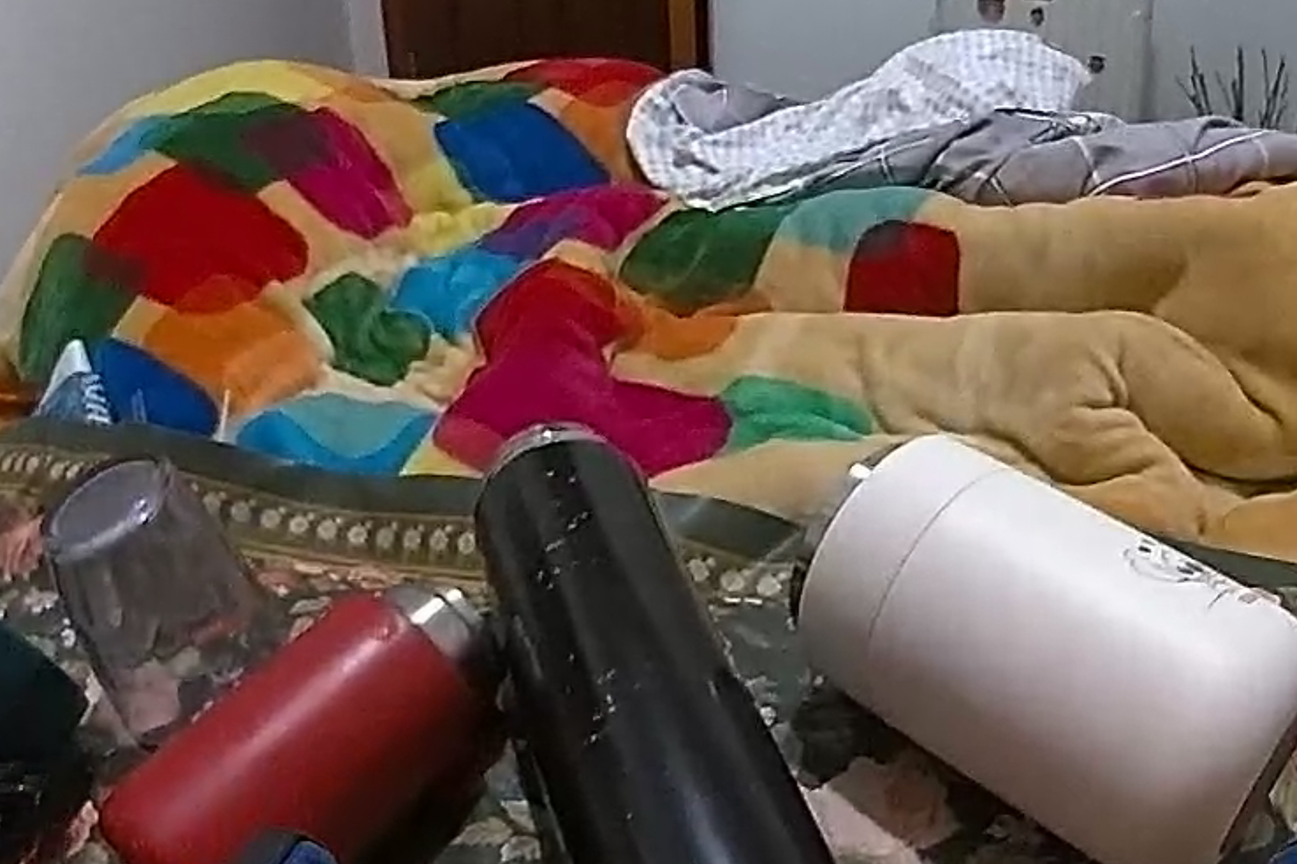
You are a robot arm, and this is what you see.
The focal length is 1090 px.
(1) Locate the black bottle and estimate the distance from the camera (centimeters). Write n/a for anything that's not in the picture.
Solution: <652, 750>, 25.1 cm
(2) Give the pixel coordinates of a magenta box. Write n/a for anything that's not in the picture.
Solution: n/a
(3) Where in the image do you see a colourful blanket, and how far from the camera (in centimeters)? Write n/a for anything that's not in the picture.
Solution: <652, 271>, 77.8 cm
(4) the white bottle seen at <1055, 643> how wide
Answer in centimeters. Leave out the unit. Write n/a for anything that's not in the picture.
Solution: 7.8
